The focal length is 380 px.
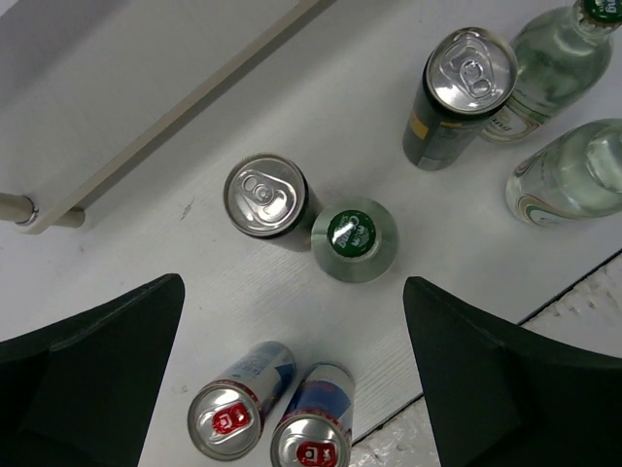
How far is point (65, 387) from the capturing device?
0.08 metres

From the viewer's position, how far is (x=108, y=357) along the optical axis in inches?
3.76

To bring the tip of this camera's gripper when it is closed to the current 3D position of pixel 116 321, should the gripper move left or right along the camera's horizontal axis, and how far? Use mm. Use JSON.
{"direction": "left", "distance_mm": 45}

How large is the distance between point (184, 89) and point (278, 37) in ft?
0.42

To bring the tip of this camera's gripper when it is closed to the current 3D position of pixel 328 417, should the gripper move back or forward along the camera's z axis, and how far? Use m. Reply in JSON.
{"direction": "forward", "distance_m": 0.093}

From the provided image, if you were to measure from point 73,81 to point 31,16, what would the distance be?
0.274 feet

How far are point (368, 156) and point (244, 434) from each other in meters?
0.27

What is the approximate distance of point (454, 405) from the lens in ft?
0.32

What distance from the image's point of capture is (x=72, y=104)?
1.174ft

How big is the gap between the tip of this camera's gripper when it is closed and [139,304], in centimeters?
5.7

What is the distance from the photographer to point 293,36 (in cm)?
40.0

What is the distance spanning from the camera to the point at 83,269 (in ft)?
1.36

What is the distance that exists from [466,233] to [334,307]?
0.14 meters

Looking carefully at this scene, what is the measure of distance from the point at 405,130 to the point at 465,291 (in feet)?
0.53

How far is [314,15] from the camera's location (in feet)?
1.30

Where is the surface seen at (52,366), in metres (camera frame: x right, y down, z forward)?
(-0.051, 0.025, 0.075)

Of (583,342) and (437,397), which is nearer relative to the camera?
(437,397)

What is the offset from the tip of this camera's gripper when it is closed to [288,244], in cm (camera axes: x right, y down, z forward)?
(-0.9, -1.3, 14.9)

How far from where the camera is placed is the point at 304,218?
24.8 cm

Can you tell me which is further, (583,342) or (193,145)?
(193,145)

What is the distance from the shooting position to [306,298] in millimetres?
378

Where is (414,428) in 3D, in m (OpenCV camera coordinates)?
(0.101, 0.177, 0.353)

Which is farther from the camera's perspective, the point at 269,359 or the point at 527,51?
the point at 269,359

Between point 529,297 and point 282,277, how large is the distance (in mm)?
233

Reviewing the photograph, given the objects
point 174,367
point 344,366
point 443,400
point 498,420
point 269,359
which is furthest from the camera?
point 174,367

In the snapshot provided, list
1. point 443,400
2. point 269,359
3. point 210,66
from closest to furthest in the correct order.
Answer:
point 443,400 → point 269,359 → point 210,66

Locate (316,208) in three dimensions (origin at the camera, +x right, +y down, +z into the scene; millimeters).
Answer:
(7, -23, 294)
